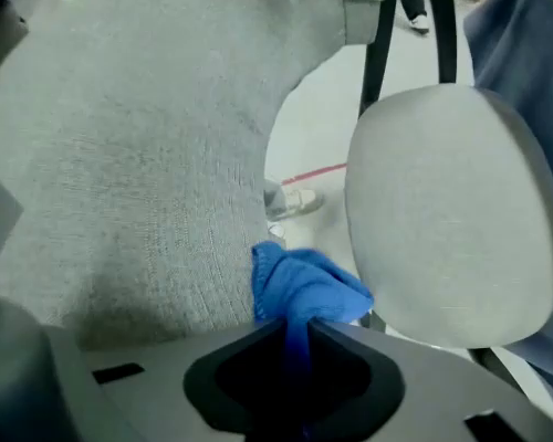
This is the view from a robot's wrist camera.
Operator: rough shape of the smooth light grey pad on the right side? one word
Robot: Oval
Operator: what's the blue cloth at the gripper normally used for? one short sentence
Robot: It is normally used for wiping or cleaning surfaces.
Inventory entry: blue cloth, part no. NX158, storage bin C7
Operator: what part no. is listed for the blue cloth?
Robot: NX158
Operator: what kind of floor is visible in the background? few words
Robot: pale floor with a red line
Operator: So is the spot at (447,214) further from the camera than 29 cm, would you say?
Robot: no
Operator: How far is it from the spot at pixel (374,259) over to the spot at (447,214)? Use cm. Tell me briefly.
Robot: approx 10.6 cm
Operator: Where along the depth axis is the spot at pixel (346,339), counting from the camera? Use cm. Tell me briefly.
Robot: The camera is 6.7 cm from the spot at pixel (346,339).
